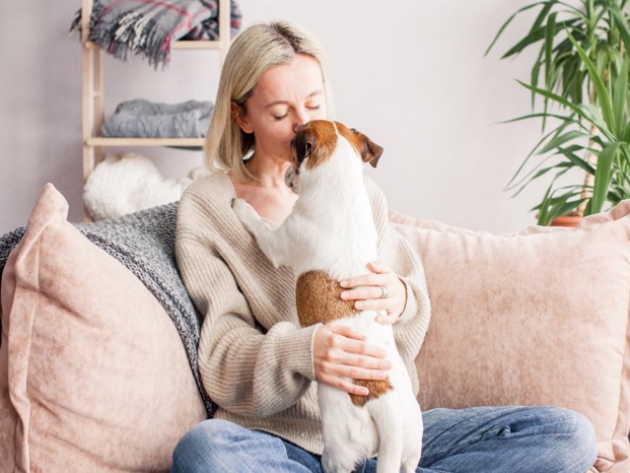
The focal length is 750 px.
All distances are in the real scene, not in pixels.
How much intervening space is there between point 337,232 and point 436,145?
2.15 meters

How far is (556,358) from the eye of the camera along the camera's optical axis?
5.30 feet

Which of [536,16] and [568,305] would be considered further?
[536,16]

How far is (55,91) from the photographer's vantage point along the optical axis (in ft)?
11.5

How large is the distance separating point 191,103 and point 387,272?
6.58 ft

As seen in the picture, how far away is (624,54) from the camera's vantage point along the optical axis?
279cm

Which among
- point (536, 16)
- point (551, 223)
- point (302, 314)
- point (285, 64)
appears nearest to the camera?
point (302, 314)

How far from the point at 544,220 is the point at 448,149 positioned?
3.52ft

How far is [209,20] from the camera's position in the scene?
311cm

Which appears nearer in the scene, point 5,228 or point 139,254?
point 139,254

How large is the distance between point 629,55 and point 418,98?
1.07m

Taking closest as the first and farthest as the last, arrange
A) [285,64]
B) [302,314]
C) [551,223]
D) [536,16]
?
[302,314] → [285,64] → [551,223] → [536,16]

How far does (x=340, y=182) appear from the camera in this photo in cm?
142

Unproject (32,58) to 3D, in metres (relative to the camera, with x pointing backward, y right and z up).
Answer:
(-3.49, -1.32, 0.83)

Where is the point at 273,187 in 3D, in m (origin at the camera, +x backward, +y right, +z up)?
(-1.77, -0.10, 0.12)

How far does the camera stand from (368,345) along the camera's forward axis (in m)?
1.28

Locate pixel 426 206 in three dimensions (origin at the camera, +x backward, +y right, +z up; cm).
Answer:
(-348, 52, 14)

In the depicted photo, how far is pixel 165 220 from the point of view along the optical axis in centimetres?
172

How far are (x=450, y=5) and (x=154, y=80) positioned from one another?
4.52ft

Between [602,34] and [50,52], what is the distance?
2.46 meters

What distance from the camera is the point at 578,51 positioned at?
2.31 m

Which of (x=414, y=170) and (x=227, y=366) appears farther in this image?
(x=414, y=170)

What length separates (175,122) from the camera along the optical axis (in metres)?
3.07
